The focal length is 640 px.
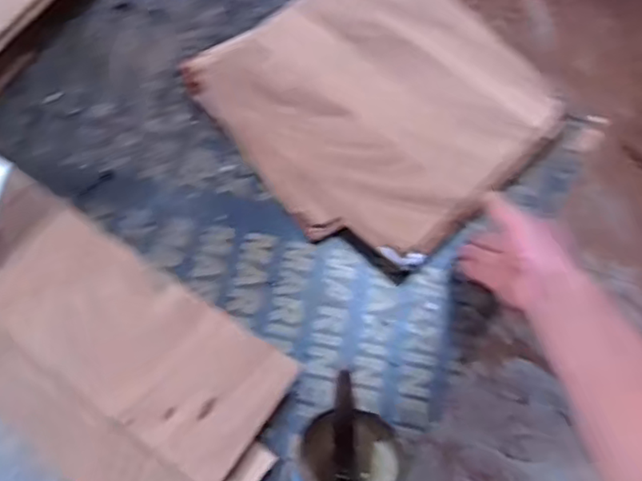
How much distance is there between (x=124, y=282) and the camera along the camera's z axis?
0.625 m

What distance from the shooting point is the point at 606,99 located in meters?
1.936

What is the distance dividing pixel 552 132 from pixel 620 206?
0.971m

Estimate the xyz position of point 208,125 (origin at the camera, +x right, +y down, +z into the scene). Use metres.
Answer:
(-0.136, -0.137, 0.756)

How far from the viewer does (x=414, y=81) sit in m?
0.764

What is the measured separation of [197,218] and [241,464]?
0.278 metres

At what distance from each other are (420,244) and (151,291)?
0.284m

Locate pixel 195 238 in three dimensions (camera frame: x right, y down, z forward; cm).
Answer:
(-14.0, -0.2, 69.7)

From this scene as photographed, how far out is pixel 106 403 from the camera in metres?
0.574

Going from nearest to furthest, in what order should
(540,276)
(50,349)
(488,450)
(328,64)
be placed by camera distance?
(540,276)
(50,349)
(328,64)
(488,450)

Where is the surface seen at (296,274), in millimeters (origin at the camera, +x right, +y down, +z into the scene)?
(-28, 37, 681)

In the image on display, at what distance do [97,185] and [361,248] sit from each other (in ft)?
1.003

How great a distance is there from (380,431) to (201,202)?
33.4 centimetres

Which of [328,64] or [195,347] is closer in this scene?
[195,347]

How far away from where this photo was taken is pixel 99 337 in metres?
0.603

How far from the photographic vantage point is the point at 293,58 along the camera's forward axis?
2.497 feet

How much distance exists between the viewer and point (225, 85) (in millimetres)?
738

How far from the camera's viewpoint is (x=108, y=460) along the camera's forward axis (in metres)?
0.558

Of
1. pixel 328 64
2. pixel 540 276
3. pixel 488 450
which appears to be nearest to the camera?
pixel 540 276

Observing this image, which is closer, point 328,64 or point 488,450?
point 328,64

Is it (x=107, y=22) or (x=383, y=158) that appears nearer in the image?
(x=383, y=158)

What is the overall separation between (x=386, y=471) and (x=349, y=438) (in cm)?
4.8

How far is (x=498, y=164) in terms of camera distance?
0.728 metres
